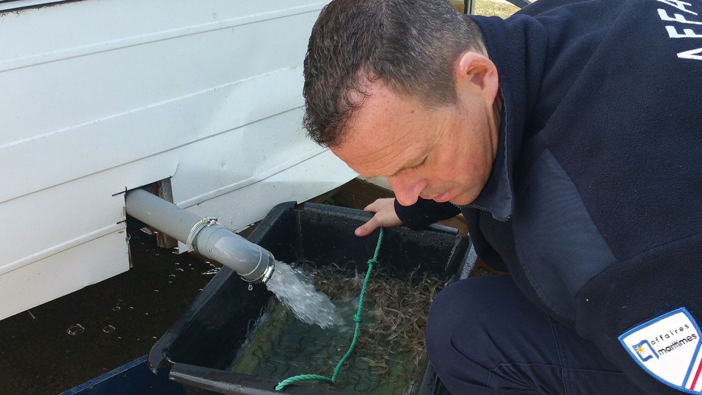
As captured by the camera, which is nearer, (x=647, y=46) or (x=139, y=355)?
(x=647, y=46)

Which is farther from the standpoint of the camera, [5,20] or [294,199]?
[294,199]

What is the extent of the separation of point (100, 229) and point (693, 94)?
1.46 meters

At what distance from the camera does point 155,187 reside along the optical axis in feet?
7.10

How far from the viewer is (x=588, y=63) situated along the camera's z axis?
1.25 m

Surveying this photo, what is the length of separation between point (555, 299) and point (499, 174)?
233 millimetres

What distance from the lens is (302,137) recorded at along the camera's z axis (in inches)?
99.5

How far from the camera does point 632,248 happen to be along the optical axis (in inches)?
44.6

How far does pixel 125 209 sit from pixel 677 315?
1427 mm

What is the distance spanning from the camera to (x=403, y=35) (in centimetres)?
128

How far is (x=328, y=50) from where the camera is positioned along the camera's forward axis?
1311 millimetres

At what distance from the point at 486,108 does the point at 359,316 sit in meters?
1.10

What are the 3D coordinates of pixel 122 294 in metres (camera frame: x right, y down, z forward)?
(-0.81, 0.35, 2.76)

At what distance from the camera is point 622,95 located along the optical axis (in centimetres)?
120

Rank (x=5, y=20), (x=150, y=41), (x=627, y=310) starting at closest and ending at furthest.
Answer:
(x=627, y=310) < (x=5, y=20) < (x=150, y=41)

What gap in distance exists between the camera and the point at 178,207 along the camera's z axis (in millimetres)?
2082

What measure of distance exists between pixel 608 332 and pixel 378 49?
577mm

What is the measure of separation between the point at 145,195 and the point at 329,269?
73 cm

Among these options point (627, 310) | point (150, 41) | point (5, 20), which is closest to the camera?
point (627, 310)

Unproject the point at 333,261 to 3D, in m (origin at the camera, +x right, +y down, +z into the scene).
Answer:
(-0.06, 0.21, 2.54)

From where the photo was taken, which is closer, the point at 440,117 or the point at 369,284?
the point at 440,117

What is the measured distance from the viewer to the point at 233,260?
79.1 inches

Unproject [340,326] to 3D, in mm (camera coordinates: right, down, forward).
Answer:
(-32, 399, 2387)
